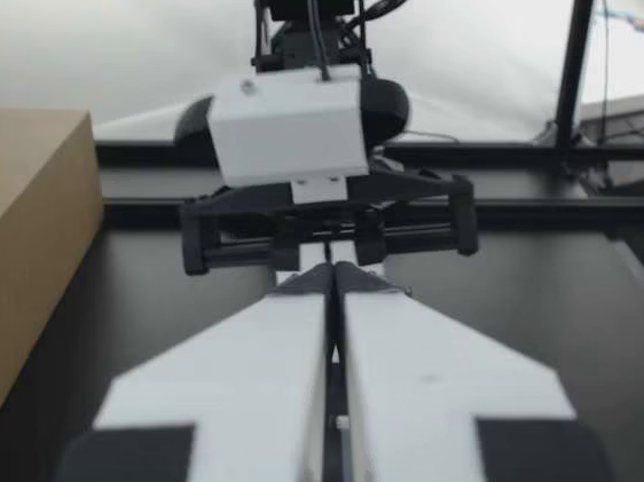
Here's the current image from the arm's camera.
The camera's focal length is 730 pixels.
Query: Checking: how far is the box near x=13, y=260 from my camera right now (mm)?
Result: 545 mm.
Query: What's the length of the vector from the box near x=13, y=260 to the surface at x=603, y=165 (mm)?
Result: It comes to 692 mm.
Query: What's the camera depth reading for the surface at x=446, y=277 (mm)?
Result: The depth is 678 mm.
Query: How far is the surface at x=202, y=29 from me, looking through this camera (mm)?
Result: Its depth is about 983 mm.
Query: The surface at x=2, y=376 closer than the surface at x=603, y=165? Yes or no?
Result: Yes
